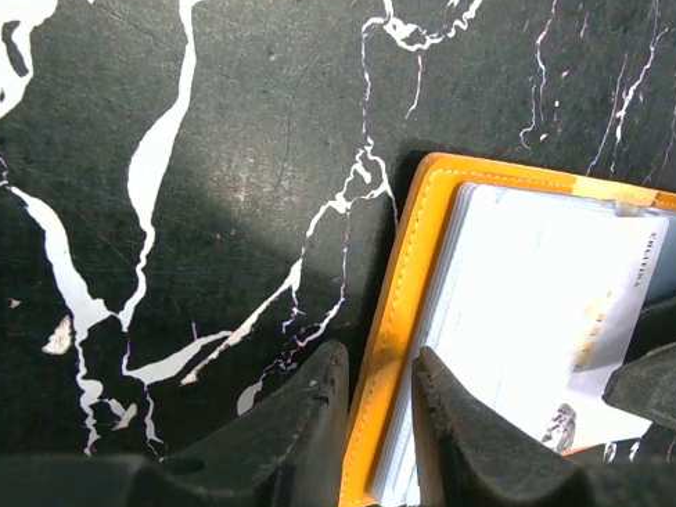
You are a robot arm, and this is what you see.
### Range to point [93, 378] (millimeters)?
120 millimeters

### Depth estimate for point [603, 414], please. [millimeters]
201 millimeters

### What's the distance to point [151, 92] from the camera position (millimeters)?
107 millimeters

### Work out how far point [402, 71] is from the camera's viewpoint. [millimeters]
130 millimeters

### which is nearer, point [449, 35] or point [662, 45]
point [449, 35]

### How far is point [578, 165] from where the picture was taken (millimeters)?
171 millimeters

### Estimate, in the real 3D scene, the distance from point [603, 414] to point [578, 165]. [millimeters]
91 millimeters

